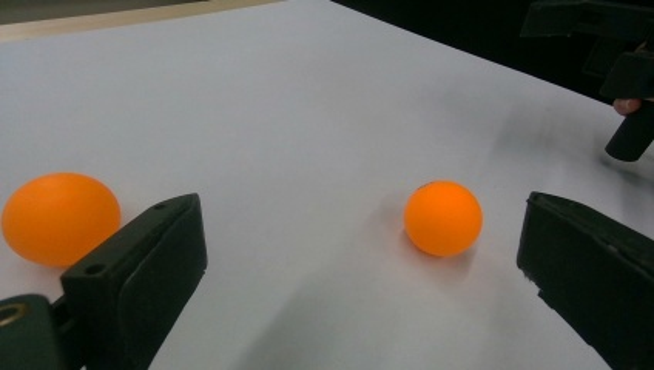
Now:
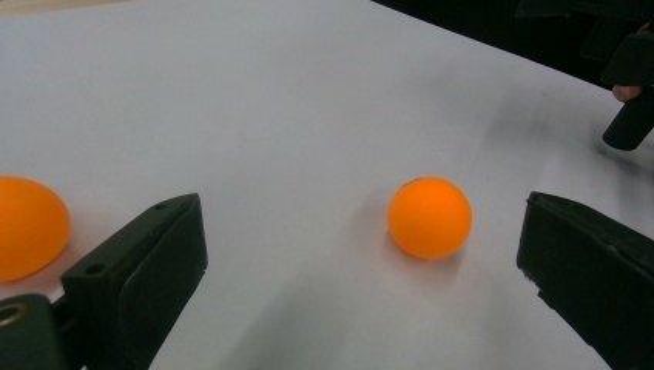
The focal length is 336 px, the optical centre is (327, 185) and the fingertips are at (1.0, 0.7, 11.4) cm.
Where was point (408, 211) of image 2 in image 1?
[423, 211]
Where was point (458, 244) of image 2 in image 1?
[470, 243]
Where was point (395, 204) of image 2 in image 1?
[411, 205]
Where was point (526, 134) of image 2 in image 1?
[532, 146]
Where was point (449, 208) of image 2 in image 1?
[461, 210]
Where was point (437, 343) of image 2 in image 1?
[450, 333]
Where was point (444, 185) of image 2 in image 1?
[457, 189]
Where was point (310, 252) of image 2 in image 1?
[329, 250]
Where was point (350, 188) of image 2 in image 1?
[367, 192]
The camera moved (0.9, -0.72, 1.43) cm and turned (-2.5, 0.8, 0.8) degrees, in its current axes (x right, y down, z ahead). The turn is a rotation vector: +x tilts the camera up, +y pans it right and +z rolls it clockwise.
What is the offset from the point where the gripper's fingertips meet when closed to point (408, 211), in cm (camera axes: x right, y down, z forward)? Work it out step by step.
In image 1: (423, 211)
Lens distortion: small
With the camera's turn undone = (423, 211) rotated by (2.5, -0.8, -0.8) degrees = (418, 195)
Parallax in y = 195 - 211 = -16 px
Pixels from centre = 195 - 185 = 10 px
Depth = (focal length * move down - pixels from centre * move ahead) / parallax = (336 * (-0.72) - 10 * 1.43) / (-16) = (-241.92 - 14.3) / (-16) = -256.22 / (-16) = 16.0 cm
Right of the camera = (x - centre x) * depth / focal length = (408 - 327) * 16.0 / 336 = 3.9 cm
Down from the camera = (y - centre y) * depth / focal length = (211 - 185) * 16.0 / 336 = 1.2 cm
From the fingertips = (right, down, depth) - fingertips = (3.9, 1.2, 16.0) - (1.0, 0.7, 11.4) = (2.9, 0.5, 4.6) cm
Between the fingers? no
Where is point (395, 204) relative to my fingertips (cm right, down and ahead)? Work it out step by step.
In image 1: (411, 205)
Lens distortion: small
With the camera's turn undone = (411, 205) rotated by (2.5, -0.8, -0.8) degrees = (406, 189)
Parallax in y = 189 - 204 = -15 px
Pixels from centre = 189 - 185 = 4 px
Depth = (focal length * move down - pixels from centre * move ahead) / parallax = (336 * (-0.72) - 4 * 1.43) / (-15) = (-241.92 - 5.72) / (-15) = -247.64 / (-15) = 16.5 cm
Right of the camera = (x - centre x) * depth / focal length = (395 - 327) * 16.5 / 336 = 3.3 cm
Down from the camera = (y - centre y) * depth / focal length = (204 - 185) * 16.5 / 336 = 0.9 cm
From the fingertips = (right, down, depth) - fingertips = (3.3, 0.9, 16.5) - (1.0, 0.7, 11.4) = (2.3, 0.2, 5.1) cm
Between the fingers? no
